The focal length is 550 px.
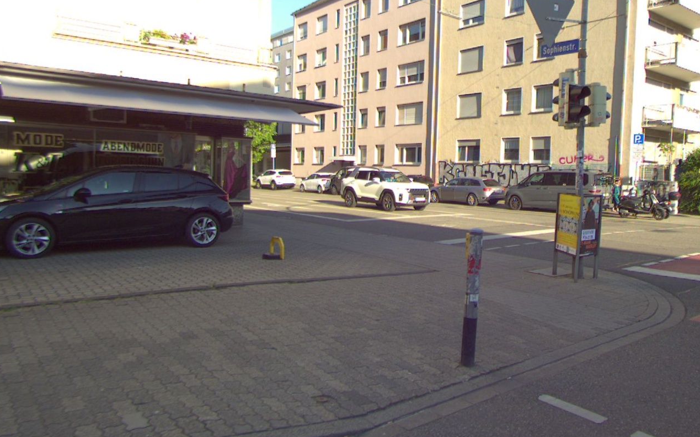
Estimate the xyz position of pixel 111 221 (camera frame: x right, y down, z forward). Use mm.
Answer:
(-3975, 41, 9611)

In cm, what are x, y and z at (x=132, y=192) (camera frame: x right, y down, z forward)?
(-369, -44, 974)

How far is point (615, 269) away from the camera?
880cm

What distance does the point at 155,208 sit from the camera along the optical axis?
9.91 m

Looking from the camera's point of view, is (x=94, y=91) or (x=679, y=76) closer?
(x=94, y=91)

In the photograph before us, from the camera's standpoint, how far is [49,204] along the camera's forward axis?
9.01m

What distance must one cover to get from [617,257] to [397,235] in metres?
5.05

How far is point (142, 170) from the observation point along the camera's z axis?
396 inches

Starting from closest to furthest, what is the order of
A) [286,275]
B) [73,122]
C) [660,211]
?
[286,275] < [73,122] < [660,211]

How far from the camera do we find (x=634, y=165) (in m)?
24.9

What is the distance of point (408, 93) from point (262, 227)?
2651cm

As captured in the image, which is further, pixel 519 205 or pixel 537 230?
pixel 519 205

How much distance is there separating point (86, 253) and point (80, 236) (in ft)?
1.27

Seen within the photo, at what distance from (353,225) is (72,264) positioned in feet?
28.1

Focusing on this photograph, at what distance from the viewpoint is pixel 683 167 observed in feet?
80.4

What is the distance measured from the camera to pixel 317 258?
920 cm

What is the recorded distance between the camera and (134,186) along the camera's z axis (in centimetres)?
986

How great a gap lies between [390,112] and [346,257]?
31.6 m

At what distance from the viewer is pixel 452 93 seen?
113ft

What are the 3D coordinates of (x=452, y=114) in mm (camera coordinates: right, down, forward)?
(6597, -6457, 34512)

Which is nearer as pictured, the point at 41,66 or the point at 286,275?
the point at 286,275

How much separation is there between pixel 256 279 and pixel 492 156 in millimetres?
27182

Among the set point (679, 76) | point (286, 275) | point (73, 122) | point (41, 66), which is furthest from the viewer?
point (679, 76)
